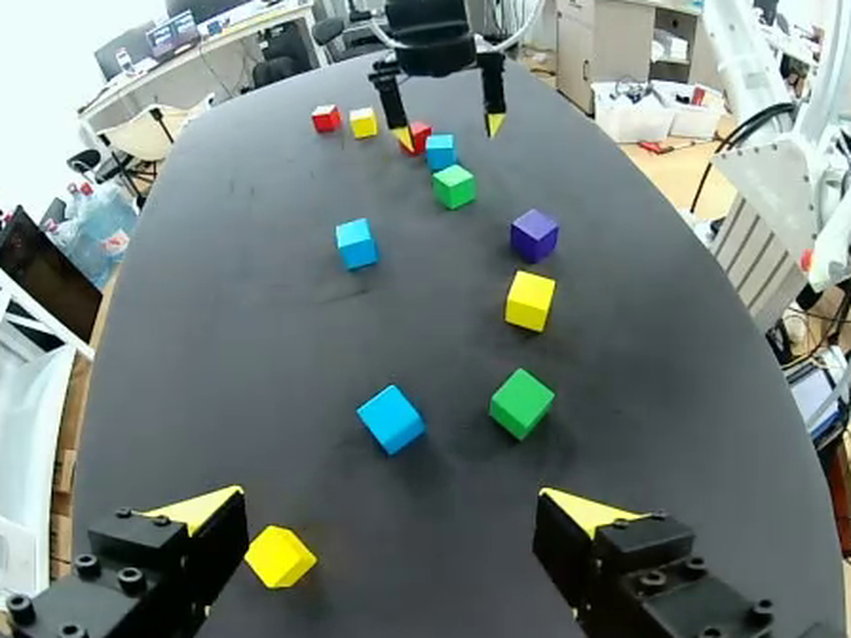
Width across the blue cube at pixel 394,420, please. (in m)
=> 0.031
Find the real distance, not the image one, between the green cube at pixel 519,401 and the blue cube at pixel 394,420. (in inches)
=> 3.2
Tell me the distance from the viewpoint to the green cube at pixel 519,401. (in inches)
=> 9.6
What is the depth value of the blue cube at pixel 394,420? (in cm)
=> 25.4
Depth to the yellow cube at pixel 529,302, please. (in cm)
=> 27.7
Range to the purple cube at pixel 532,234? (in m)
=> 0.308
